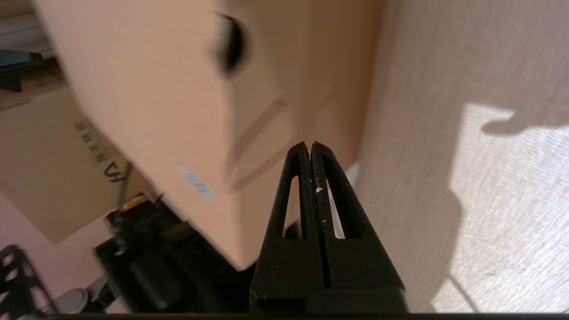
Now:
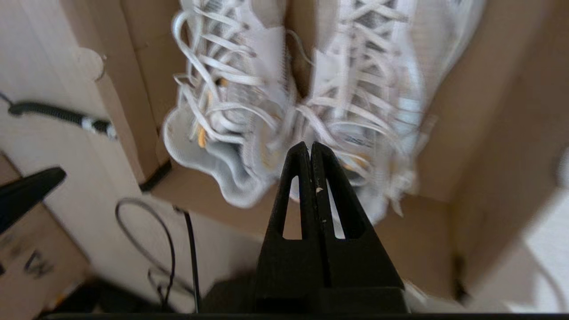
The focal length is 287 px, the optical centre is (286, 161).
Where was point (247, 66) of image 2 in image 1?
out of view
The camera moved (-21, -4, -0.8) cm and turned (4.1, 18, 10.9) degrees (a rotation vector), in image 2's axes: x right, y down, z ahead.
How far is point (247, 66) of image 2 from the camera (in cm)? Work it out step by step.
In image 1: out of view, so can't triangulate
Depth ≈ 21.6 cm
